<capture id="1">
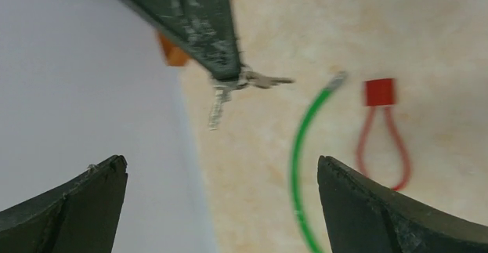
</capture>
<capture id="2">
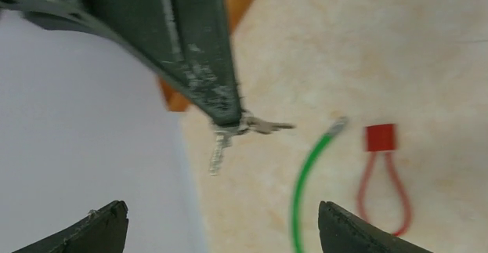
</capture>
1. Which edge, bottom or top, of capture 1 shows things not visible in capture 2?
bottom
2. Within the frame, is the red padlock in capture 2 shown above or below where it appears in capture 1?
below
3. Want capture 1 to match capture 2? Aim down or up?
up
